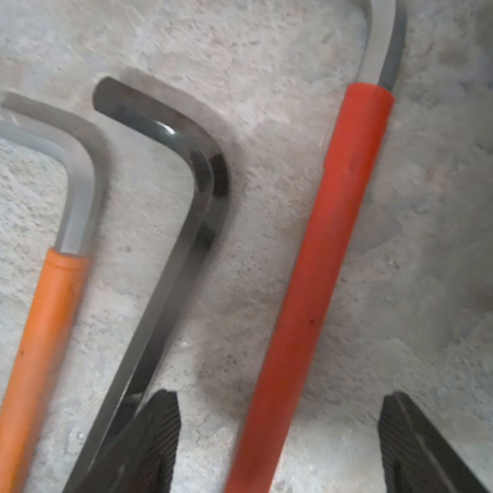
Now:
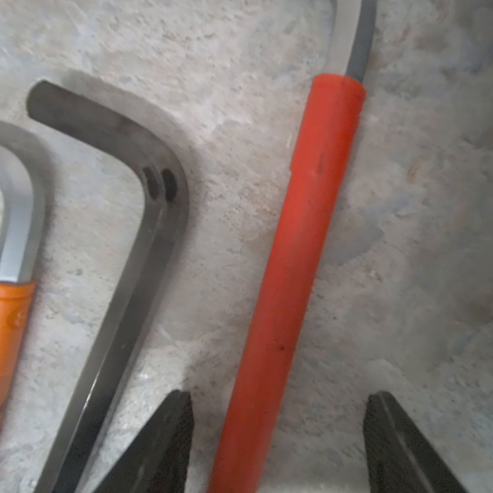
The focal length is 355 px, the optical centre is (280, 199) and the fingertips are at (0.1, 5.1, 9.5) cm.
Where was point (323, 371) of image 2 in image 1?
[344, 347]
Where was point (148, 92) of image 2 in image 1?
[197, 91]
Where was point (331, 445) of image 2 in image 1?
[347, 413]
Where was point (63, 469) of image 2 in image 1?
[113, 423]
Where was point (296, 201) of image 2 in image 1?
[329, 195]
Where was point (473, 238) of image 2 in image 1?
[481, 235]
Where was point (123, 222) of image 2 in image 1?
[170, 206]
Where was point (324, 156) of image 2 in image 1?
[355, 156]
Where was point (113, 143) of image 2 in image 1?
[169, 136]
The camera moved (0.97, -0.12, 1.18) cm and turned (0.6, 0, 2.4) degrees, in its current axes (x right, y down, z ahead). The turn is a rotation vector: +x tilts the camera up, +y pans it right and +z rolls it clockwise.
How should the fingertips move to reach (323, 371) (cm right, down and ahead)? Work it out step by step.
Match in image 1: (344, 347)
Lens distortion: small
Corrected for the turn = (344, 347) rotated by (-0.6, 0, -2.4) degrees = (351, 349)
Shift in x = 351 - 323 = 28 px
Pixels from centre = 351 - 280 = 71 px
Depth = (focal length × move right - pixels from centre × move ahead) / shift = (355 × 0.97 - 71 × 1.18) / 28 = (344.35 - 83.78) / 28 = 260.57 / 28 = 9.3 cm
Right of the camera ≈ 1.1 cm
Down from the camera ≈ 4.2 cm
From the fingertips = (right, down, depth) - fingertips = (1.1, 4.2, 9.3) - (0.1, 5.1, 9.5) = (1.0, -0.9, -0.2) cm
Between the fingers? yes
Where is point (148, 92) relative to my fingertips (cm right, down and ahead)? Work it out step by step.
Match in image 1: (197, 91)
Lens distortion: small
Corrected for the turn = (197, 91) rotated by (-0.6, 0, -2.4) degrees = (193, 99)
Shift in x = 193 - 148 = 45 px
Pixels from centre = 193 - 280 = -87 px
Depth = (focal length × move right - pixels from centre × move ahead) / shift = (355 × 0.97 - (-87) × 1.18) / 45 = (344.35 - (-102.66)) / 45 = 447.01 / 45 = 9.9 cm
Right of the camera ≈ -3.7 cm
Down from the camera ≈ -2.8 cm
From the fingertips = (right, down, depth) - fingertips = (-3.7, -2.8, 9.9) - (0.1, 5.1, 9.5) = (-3.8, -7.9, 0.4) cm
Between the fingers? no
